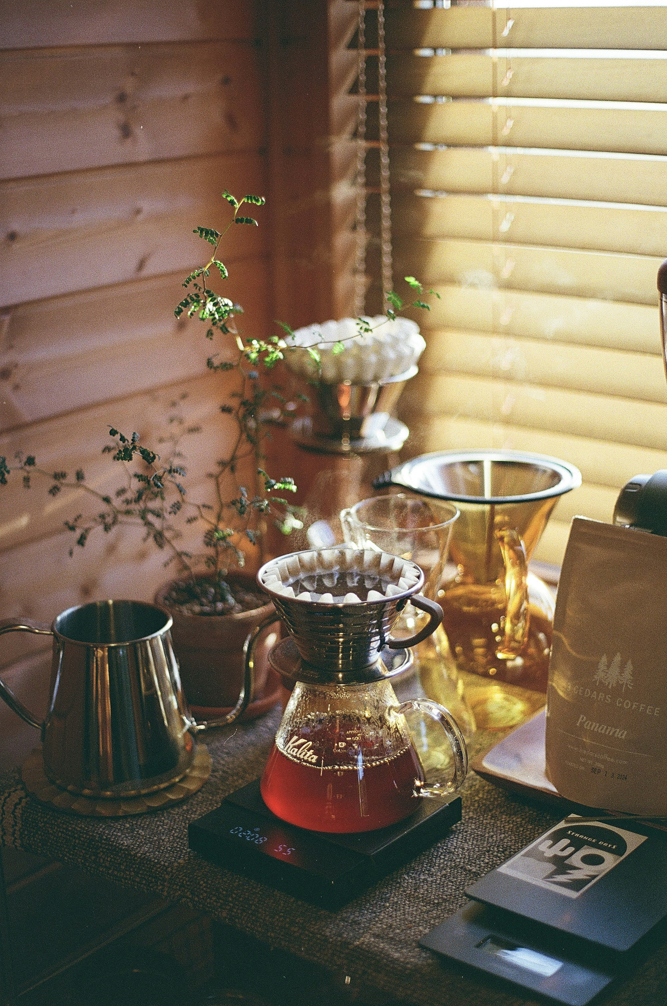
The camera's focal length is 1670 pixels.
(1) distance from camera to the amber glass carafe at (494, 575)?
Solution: 1.30 m
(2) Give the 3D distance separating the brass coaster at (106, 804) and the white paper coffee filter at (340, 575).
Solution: 0.24 m
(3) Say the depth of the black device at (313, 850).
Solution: 1.11 m
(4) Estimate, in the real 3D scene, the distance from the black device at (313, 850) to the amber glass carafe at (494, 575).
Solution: 0.29 m
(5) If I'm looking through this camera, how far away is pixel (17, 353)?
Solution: 1.38 m
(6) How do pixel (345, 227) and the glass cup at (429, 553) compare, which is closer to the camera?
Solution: the glass cup at (429, 553)
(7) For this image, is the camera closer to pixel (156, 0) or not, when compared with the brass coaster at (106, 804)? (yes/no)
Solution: no
